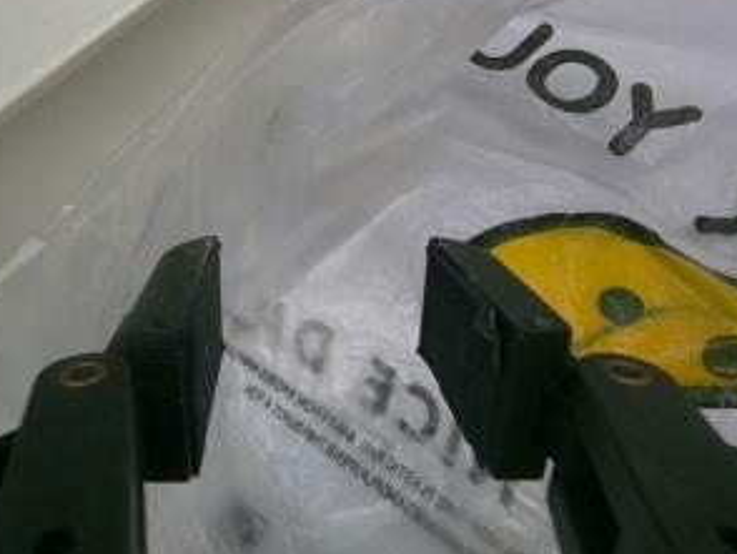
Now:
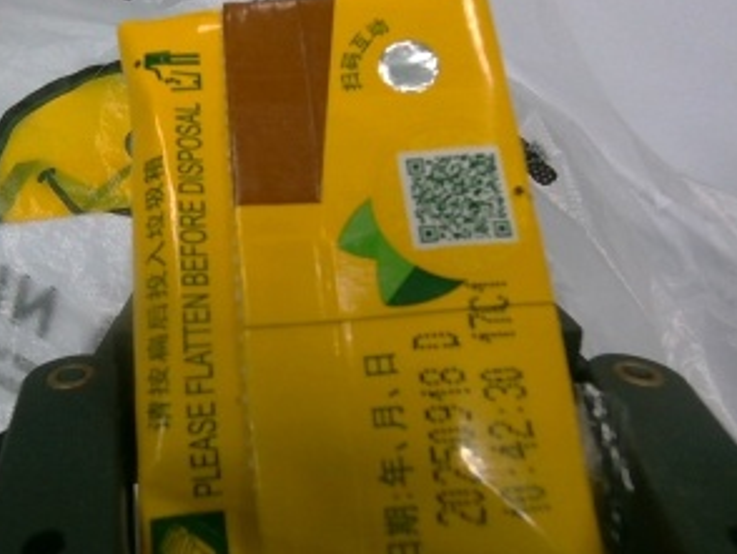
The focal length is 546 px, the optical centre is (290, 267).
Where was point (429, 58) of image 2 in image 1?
out of view
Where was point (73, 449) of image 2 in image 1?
on the gripper
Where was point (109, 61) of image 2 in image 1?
[574, 212]
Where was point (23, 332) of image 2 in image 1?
[482, 494]
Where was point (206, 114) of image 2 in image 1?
out of view
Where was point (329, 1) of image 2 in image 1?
out of view
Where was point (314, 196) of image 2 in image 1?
out of view
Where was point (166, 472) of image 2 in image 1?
out of view
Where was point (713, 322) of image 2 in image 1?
out of view
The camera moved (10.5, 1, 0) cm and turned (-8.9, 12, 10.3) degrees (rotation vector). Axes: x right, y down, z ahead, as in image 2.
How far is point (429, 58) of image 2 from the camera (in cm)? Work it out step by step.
In image 1: out of view, so can't triangulate
Depth by eye ≈ 6.9 cm
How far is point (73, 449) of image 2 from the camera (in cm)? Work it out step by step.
In image 1: it moves with the camera, so can't triangulate
Depth by eye ≈ 6.2 cm
